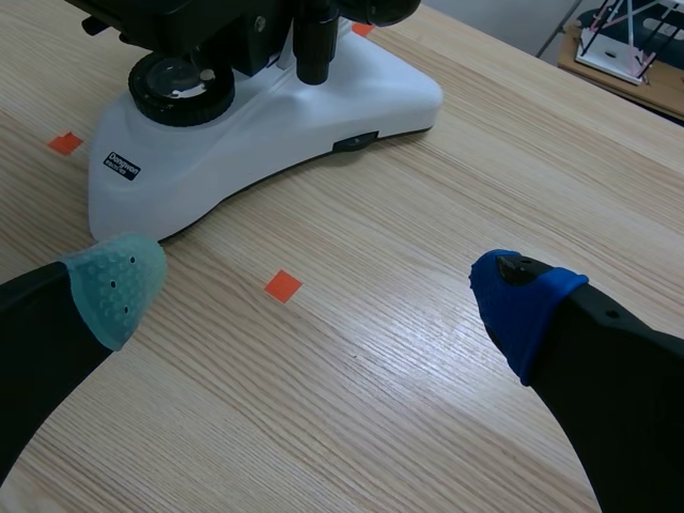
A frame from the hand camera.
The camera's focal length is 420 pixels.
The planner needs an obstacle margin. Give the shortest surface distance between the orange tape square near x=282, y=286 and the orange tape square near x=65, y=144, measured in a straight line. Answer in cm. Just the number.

19.6

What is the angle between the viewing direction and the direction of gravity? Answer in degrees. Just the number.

29

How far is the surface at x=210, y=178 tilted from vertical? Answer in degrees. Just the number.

6

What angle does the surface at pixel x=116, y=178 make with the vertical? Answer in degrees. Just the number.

68

